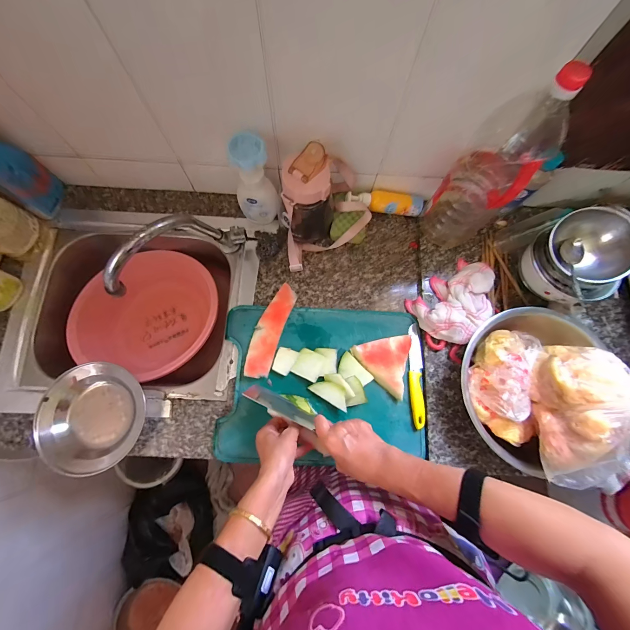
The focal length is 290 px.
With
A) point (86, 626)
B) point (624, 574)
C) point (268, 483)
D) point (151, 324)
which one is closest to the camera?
point (624, 574)

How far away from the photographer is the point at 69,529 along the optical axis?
2.459 ft

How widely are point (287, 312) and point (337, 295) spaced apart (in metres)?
0.114

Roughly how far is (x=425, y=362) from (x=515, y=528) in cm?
30.8

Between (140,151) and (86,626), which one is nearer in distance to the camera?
(140,151)

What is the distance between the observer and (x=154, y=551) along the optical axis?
3.284 ft

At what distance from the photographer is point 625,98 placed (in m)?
0.466

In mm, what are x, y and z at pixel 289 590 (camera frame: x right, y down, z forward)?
(-27, 288, 302)

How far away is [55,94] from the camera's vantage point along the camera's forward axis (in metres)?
0.456

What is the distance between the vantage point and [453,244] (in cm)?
61.8

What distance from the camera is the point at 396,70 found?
387 mm

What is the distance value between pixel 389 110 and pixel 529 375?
1.555 ft

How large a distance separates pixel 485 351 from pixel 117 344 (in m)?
0.758

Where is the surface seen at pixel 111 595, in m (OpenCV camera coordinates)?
(-0.673, 0.930, 0.953)

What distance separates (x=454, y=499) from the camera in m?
0.332

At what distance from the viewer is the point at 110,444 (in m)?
0.530

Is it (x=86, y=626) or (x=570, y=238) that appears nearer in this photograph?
(x=570, y=238)

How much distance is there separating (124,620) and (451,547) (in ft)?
4.082

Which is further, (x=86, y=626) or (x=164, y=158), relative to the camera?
(x=86, y=626)

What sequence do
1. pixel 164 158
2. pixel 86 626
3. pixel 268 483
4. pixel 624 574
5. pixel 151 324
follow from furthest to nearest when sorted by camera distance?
pixel 86 626, pixel 151 324, pixel 164 158, pixel 268 483, pixel 624 574

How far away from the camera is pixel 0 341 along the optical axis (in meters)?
0.566

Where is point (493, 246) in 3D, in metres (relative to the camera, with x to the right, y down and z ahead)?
(0.371, -0.143, 0.599)

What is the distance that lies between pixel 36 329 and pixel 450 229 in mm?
875
